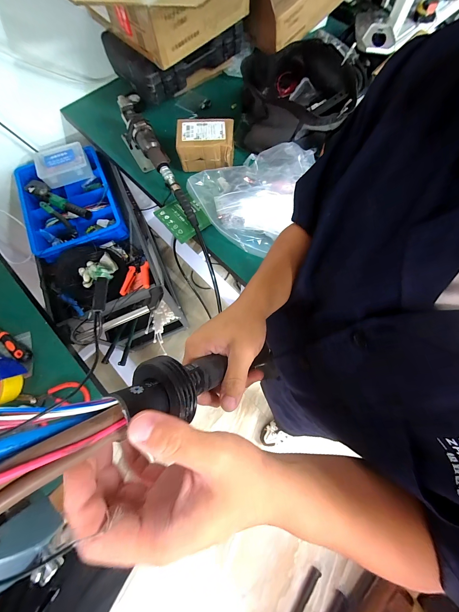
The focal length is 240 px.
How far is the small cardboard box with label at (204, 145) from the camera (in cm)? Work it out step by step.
Edges: (175, 144), (233, 144)
Actual size ≈ 18.2 cm
Size in the image = 233 - 175 = 58 px
Distance = focal length * actual size / size in the image = 240 * 18.2 / 58 = 75.3 cm
